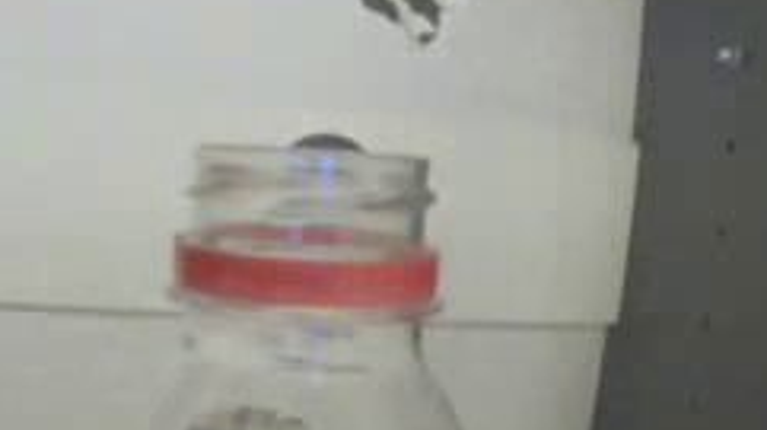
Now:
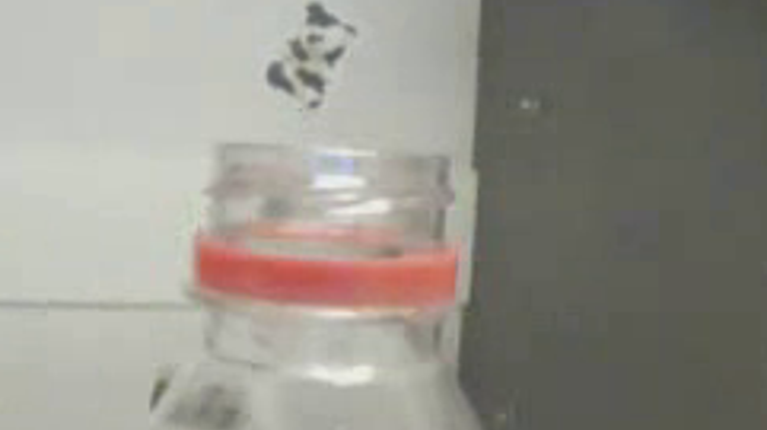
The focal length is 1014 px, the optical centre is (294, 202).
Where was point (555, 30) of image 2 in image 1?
out of view
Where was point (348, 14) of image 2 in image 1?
out of view
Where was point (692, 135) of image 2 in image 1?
out of view
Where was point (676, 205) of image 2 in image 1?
out of view
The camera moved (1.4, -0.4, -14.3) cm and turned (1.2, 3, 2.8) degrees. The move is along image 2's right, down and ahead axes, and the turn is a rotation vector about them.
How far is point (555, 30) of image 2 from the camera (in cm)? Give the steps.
Match in image 1: out of view, so can't triangulate
Depth by eye ~ 44.5 cm
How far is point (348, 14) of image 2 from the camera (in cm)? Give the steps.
Match in image 1: out of view, so can't triangulate
Depth by eye ~ 48.5 cm
